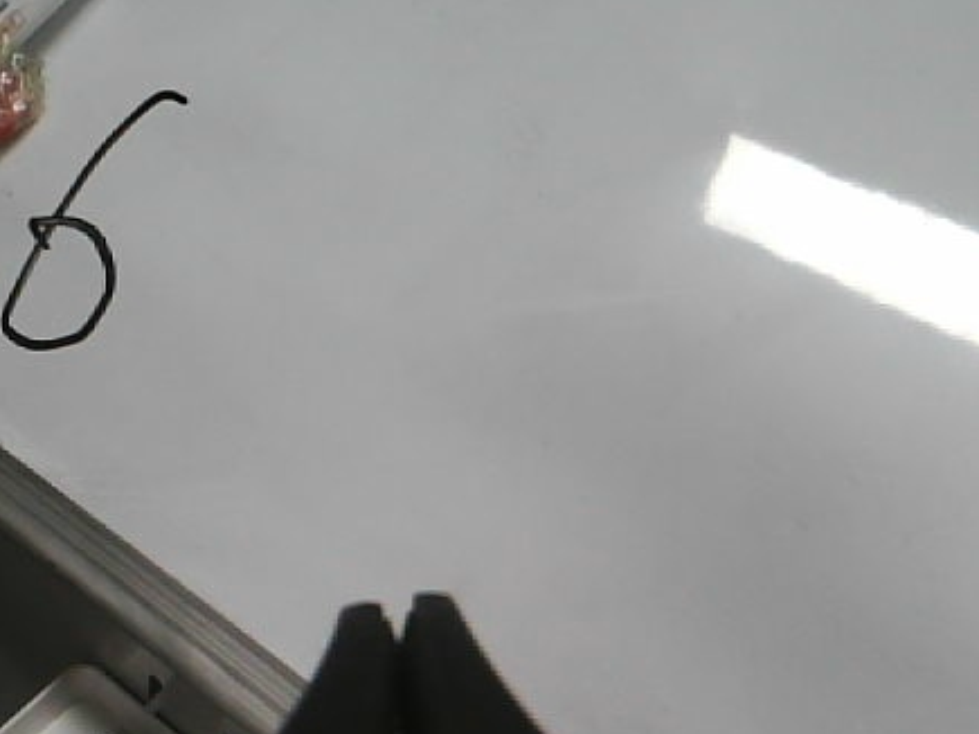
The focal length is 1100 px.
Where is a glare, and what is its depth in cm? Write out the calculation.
Location: (881, 246)
Endpoints: (904, 312), (945, 220)
Apparent span = √((945 - 904)² + (312 - 220)²) = 101 px
True span ≈ 2.9 cm
Distance from the camera = focal length · true span / apparent span = 1100 · 2.9 / 101 = 31.6 cm
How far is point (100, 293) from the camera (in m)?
0.370
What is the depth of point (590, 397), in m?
0.323
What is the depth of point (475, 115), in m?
0.351
